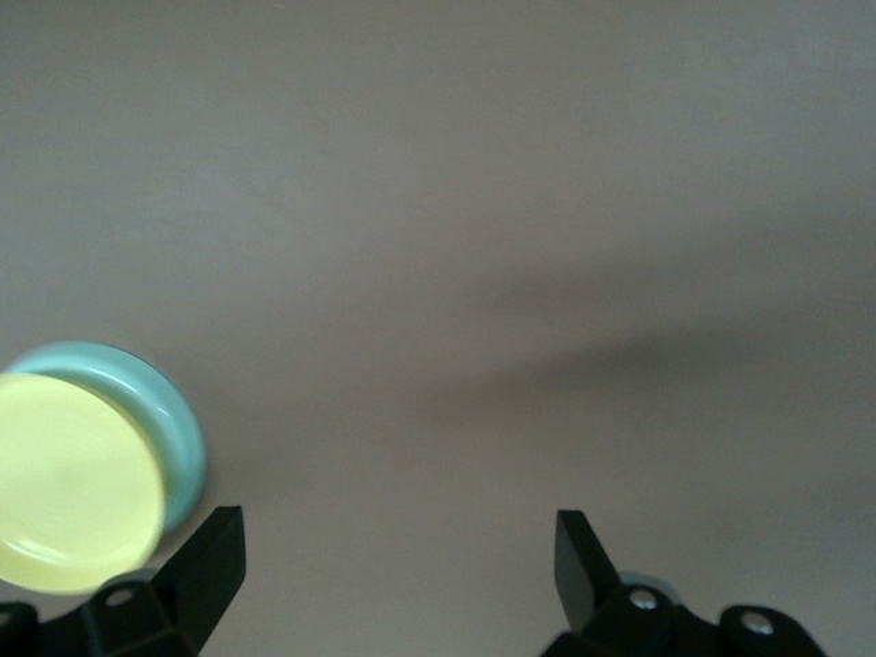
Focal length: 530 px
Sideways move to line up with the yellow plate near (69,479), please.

Just about 26.6cm left.

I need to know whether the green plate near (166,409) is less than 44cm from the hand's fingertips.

yes

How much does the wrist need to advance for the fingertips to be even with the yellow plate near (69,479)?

22.4cm more.

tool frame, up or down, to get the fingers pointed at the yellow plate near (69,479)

It's down.

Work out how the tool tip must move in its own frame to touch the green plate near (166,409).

It's 20.0cm left, 3.0cm down and 24.4cm forward in the gripper's frame.

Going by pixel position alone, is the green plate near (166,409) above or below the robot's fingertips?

In the picture, the green plate near (166,409) is above the robot's fingertips.

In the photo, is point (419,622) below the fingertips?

Yes.

